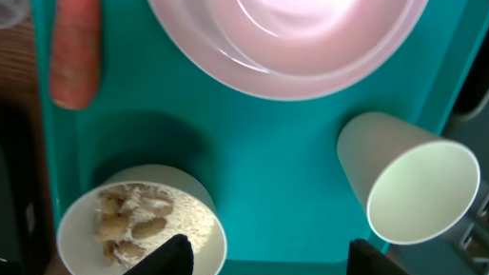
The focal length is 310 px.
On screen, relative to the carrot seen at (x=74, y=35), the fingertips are lower.
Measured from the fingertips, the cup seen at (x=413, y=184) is 17.4 centimetres away.
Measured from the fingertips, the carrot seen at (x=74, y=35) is 17.4 centimetres away.
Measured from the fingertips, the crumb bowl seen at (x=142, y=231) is 18.9 centimetres away.
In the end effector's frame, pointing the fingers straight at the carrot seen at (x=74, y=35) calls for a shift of 11.6 centimetres to the left and 4.9 centimetres up.
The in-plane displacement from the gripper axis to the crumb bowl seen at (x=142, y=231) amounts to 10.4 centimetres to the left and 10.3 centimetres down.
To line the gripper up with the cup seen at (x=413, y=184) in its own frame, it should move 10.7 centimetres to the right and 5.8 centimetres down.
